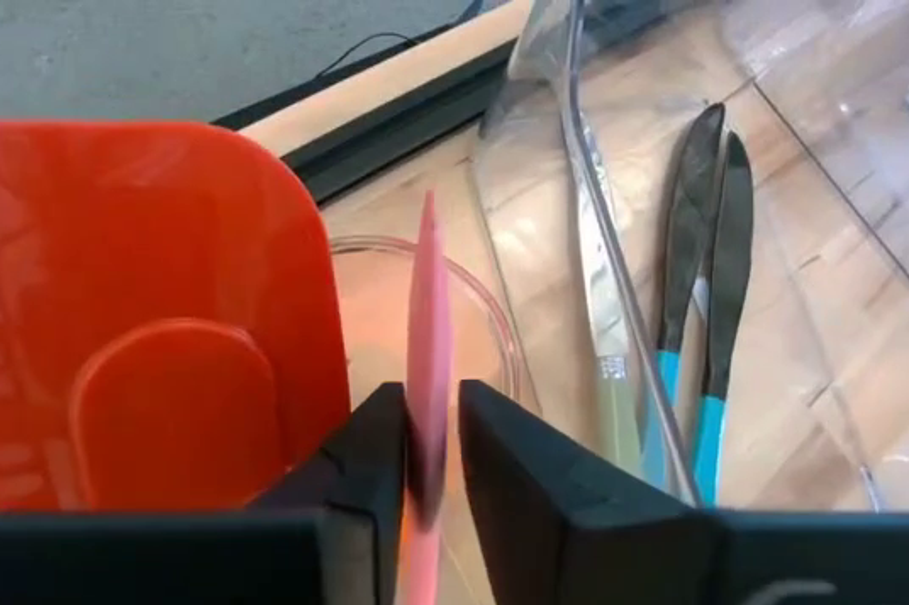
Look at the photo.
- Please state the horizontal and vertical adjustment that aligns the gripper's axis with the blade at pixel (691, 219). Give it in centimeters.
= right 13.0 / up 0.9
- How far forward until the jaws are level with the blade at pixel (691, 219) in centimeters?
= 15.4
